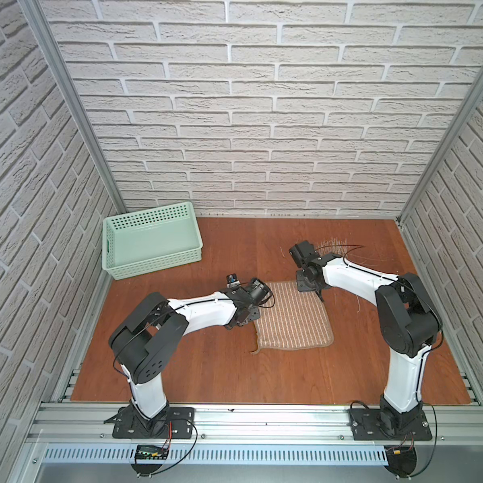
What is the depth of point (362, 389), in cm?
81.3
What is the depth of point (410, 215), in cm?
121.7
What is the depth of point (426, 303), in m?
0.540
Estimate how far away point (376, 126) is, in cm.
96.6
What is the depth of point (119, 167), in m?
1.085
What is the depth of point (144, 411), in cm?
60.8
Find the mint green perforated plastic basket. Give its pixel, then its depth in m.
(163, 237), 1.179 m
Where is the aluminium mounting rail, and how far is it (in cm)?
(275, 430), 75.4 cm
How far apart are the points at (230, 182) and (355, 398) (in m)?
0.832
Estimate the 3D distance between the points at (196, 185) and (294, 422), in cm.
86.9
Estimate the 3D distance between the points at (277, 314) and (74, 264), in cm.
66.4
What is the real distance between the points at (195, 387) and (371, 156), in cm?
95.9
